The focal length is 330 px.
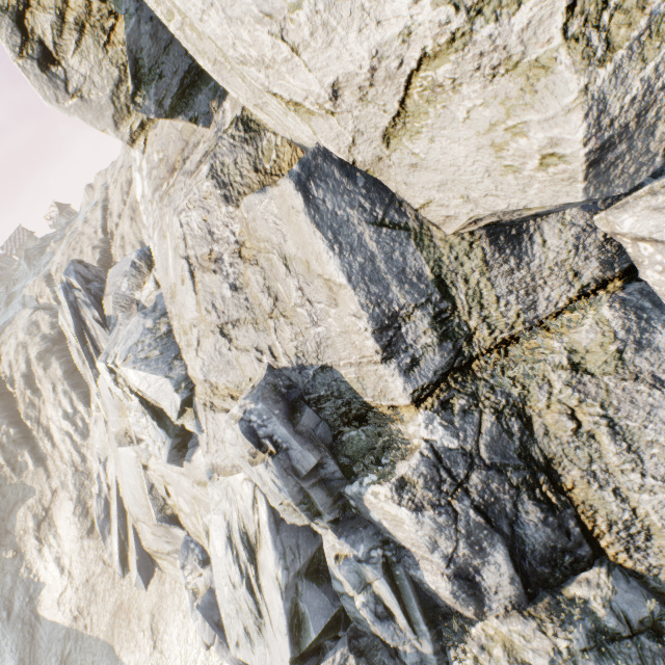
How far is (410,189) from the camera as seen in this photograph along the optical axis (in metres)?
5.91

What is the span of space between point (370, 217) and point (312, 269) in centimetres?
163

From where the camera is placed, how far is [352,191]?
637 centimetres

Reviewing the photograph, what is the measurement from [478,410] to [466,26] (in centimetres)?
590

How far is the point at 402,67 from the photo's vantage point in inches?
157

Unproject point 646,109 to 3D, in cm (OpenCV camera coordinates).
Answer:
(301, -214, 319)

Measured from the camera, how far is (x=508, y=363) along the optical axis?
6414 millimetres

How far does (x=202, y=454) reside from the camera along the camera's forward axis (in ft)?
41.6

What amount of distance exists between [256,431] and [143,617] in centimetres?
1684

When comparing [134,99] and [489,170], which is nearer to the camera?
[489,170]

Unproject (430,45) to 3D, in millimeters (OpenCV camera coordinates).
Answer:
(1053, -3080, 3564)

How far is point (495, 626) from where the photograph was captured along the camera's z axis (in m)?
7.15

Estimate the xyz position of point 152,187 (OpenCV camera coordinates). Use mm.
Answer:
(-6311, -5075, 11641)

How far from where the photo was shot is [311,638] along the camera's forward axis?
8797 mm

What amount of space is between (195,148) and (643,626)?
14.5 metres

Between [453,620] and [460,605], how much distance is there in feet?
1.83

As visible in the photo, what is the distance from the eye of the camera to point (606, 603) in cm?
632

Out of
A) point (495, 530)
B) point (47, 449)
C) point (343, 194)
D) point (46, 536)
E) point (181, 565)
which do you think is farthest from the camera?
point (47, 449)

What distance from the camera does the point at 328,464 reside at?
8.52 m

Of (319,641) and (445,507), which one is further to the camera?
(319,641)

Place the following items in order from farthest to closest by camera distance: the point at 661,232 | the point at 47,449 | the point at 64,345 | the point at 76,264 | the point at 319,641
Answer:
1. the point at 64,345
2. the point at 47,449
3. the point at 76,264
4. the point at 319,641
5. the point at 661,232

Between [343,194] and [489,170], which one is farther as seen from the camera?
[343,194]

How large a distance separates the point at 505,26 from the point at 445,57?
0.67 metres
